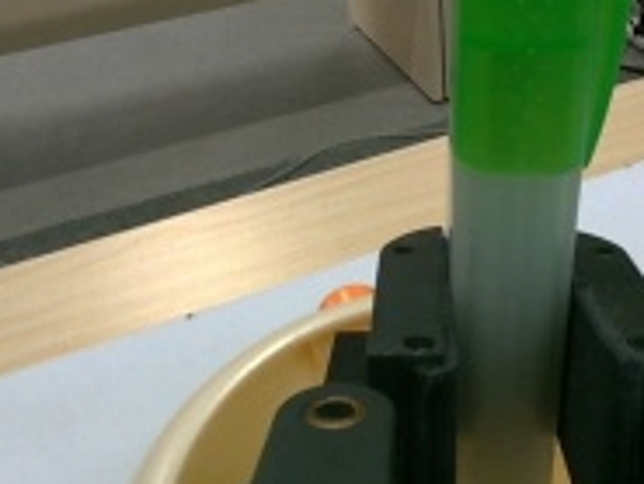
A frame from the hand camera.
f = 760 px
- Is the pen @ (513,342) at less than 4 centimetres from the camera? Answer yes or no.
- No.
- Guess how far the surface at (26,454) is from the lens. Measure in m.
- 0.256 metres from the camera.
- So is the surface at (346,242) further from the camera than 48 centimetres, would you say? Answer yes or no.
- No.
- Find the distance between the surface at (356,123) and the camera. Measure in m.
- The surface at (356,123) sits about 1.904 metres away.
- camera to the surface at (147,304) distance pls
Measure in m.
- 0.340 metres from the camera.
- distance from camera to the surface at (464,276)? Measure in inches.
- The surface at (464,276) sits about 3.4 inches away.
